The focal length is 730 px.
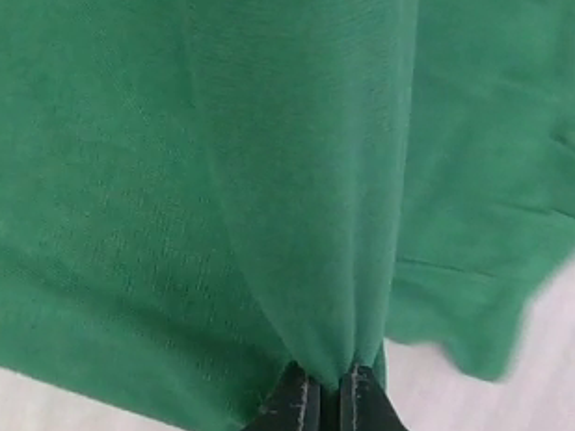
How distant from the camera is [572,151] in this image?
285mm

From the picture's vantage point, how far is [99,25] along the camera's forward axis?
0.669ft

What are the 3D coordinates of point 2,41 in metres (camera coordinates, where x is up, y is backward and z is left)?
(0.045, -0.204, 0.075)

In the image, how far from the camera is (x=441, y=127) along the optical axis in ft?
0.866

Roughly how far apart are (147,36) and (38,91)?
34mm

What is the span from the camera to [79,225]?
0.677 ft

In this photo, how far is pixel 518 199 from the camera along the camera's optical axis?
0.925 ft

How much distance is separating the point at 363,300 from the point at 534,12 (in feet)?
0.544

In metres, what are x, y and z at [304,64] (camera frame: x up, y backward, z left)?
(0.026, -0.129, -0.003)

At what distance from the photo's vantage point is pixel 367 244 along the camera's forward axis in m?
0.138

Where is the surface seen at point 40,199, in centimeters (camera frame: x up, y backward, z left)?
(0.4, -20.8, 6.8)

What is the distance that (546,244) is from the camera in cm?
29.2

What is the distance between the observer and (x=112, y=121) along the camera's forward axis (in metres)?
0.207

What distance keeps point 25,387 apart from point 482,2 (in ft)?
0.669

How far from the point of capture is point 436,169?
0.269 metres

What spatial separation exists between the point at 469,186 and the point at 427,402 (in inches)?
3.93

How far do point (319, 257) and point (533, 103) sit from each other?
0.171 meters

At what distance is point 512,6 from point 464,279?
104 millimetres
